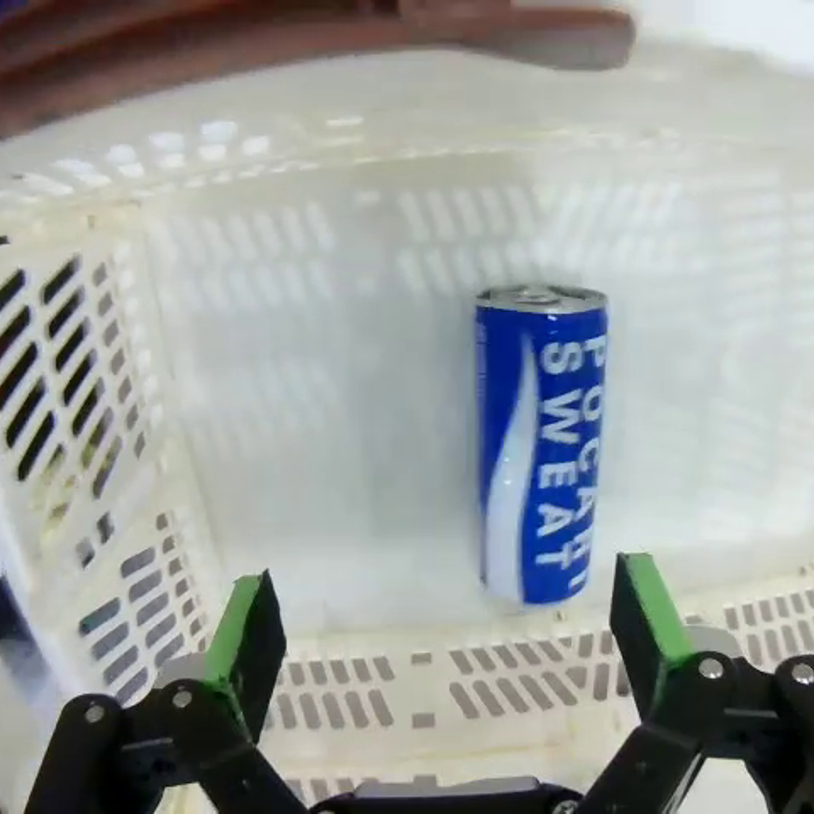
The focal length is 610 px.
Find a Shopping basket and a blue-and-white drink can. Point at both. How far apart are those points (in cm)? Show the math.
Shopping basket: at (292, 306), depth ≈ 26.0 cm
Blue-and-white drink can: at (543, 445), depth ≈ 23.7 cm
Gap across the image ≈ 11.9 cm
Depth gap = 26.0 - 23.7 = 2.3 cm
Total distance = sqrt(gap across the image^2 + depth gap^2) = sqrt(11.9^2 + 2.3^2) = 12.1 cm
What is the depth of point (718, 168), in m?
0.238
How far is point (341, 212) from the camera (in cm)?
24.6
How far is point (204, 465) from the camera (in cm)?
28.6
